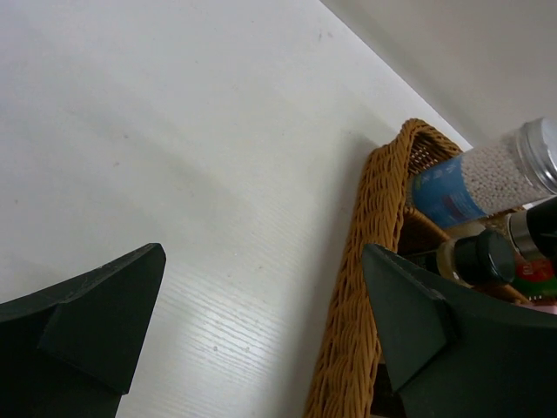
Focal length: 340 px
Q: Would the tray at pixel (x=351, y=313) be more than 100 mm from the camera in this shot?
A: yes
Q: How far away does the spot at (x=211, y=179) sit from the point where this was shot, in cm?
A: Somewhere near 27.2 cm.
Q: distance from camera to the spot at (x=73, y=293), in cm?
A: Close to 9.0 cm.
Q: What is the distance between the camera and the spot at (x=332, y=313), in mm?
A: Close to 279 mm.
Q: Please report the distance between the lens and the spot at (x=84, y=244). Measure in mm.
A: 210 mm.
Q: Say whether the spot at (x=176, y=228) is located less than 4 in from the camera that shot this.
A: no
